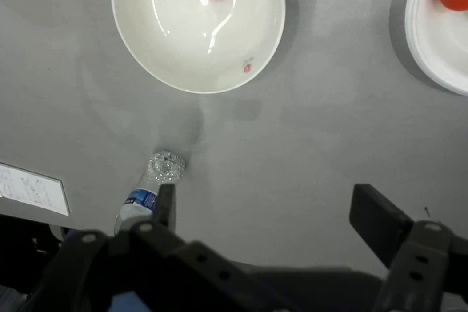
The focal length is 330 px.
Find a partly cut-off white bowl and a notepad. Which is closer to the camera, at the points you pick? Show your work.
Partly cut-off white bowl: pixel (198, 50), depth ≈ 39.3 cm
Notepad: pixel (29, 187), depth ≈ 77.7 cm
Compare the depths: 39.3 < 77.7
Closer to the camera: partly cut-off white bowl
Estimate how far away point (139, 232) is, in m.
0.11
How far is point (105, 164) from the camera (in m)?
0.64
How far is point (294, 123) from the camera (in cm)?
45.9
